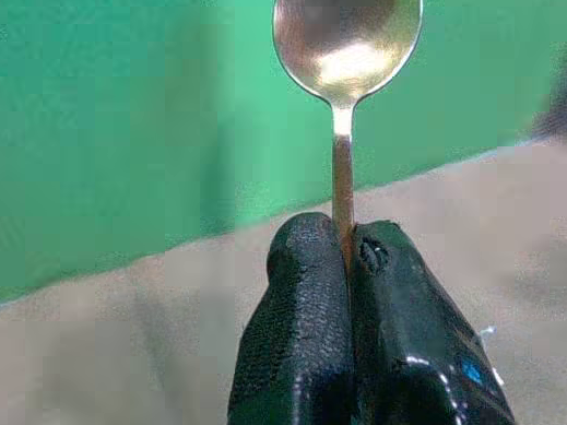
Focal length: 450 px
Operator: Please report the distance between the lens and the spot at pixel [321, 69]. [centimetres]
Robot: Around 11.5 cm.
Operator: distance from camera to the spot at pixel [39, 387]? [centimetres]
Robot: Around 24.0 cm.
Operator: What distance is the spot at pixel [350, 39] from the camera at? [centimetres]
Robot: Around 11.5 cm.
Operator: What is the true 3D distance from the spot at pixel [39, 387] to the spoon @ [347, 19]? [centimetres]
Robot: Around 23.6 cm.
Operator: Depth estimate for the spot at pixel [71, 54], please. [centimetres]
Robot: Around 19.2 cm.
Operator: Find which of the spoon @ [347, 19] and the spot at pixel [185, 270] lies farther from the camera.
Robot: The spot at pixel [185, 270].
Operator: Estimate the true distance between the spot at pixel [71, 54] and the spot at pixel [236, 212]. [centimetres]
Robot: Around 13.1 cm.
